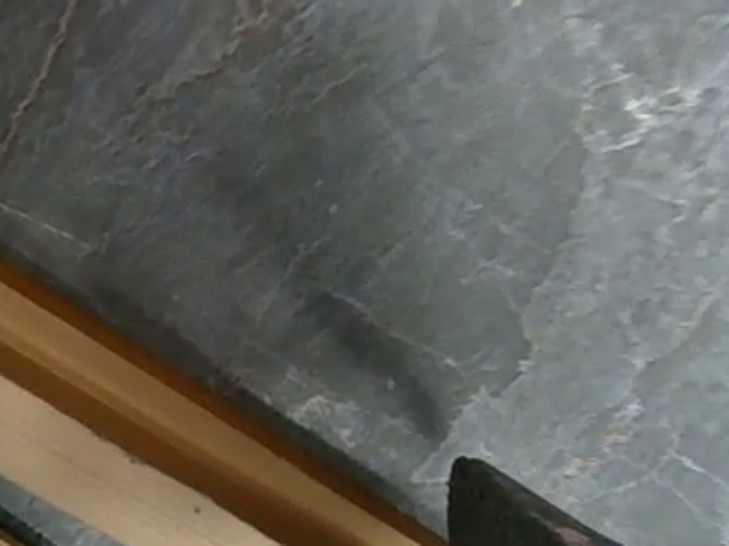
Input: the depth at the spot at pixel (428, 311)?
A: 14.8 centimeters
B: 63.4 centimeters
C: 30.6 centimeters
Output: A: 14.8 centimeters
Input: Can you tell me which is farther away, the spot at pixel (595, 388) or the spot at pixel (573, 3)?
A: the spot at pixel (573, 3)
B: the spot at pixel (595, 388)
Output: B: the spot at pixel (595, 388)
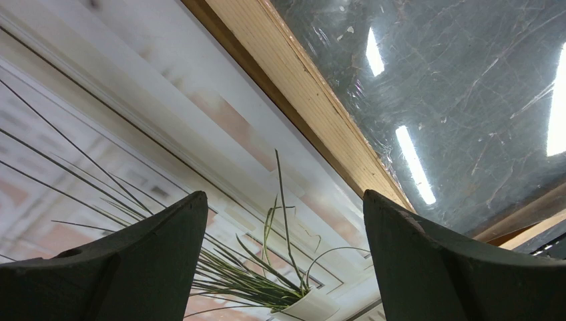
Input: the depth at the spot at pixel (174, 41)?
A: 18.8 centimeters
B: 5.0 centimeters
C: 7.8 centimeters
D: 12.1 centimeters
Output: D: 12.1 centimeters
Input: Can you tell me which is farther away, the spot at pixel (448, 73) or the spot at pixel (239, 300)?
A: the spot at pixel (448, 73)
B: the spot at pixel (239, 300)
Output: B: the spot at pixel (239, 300)
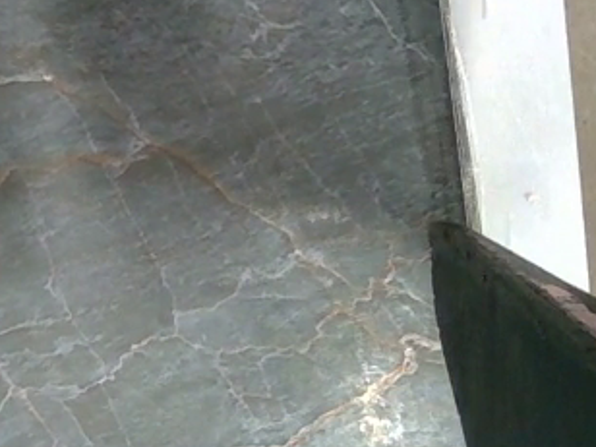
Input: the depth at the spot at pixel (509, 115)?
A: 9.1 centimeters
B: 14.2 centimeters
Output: B: 14.2 centimeters
